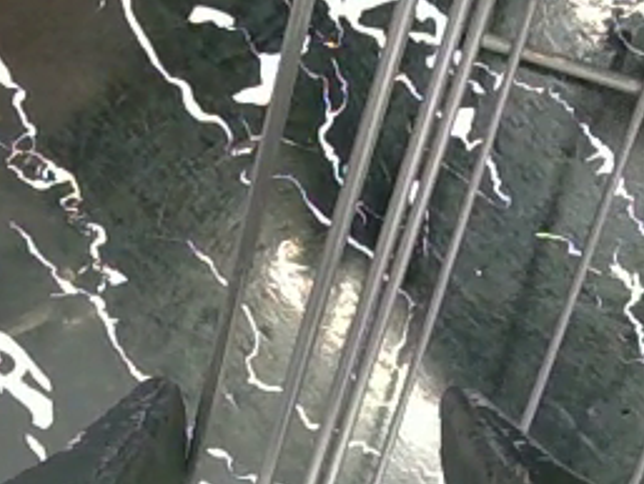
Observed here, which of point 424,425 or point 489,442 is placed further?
point 424,425

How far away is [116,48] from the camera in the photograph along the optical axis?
253mm

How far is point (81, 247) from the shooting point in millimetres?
265

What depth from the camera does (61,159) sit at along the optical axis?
0.261 metres

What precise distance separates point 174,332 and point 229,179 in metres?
0.045

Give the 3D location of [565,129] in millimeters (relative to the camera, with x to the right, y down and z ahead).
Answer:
(61, -28, 245)

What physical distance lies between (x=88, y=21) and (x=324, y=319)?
0.322 feet

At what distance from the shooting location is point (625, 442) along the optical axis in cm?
25.9

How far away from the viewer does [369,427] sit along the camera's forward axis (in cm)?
26.6

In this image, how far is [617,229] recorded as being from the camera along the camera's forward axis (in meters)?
0.249

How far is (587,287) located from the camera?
0.828 ft

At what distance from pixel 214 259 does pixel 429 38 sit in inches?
3.15

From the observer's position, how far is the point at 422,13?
24.3 cm

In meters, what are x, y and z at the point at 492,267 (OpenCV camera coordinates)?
(0.044, 0.007, 0.254)

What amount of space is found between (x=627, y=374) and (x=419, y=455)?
0.196 ft

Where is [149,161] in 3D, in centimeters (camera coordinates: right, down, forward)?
(-4.5, -2.1, 25.8)

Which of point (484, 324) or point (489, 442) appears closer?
point (489, 442)

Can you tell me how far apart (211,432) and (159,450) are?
15.2 cm

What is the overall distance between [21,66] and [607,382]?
0.574 feet

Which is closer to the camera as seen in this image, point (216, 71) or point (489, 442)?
point (489, 442)

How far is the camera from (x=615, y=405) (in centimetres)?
25.7
